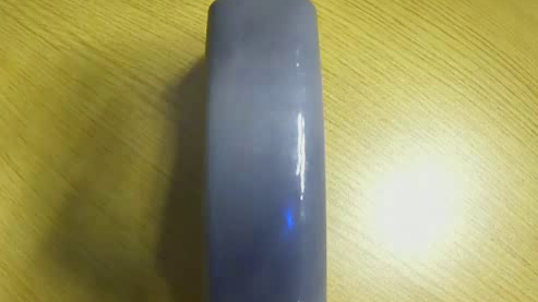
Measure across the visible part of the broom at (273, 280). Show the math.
True span ≈ 3.2 cm
Endpoints: (207, 280), (325, 280)
Apparent span = 325 - 207 = 118 px
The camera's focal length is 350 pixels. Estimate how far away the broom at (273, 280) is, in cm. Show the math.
Depth = focal length * true span / apparent span = 350 * 3.2 / 118 = 9.5 cm
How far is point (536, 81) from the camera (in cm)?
13.6
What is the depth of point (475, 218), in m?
0.125
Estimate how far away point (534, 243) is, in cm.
12.5
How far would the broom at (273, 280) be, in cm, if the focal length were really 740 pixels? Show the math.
Depth = focal length * true span / apparent span = 740 * 3.2 / 118 = 20.1 cm
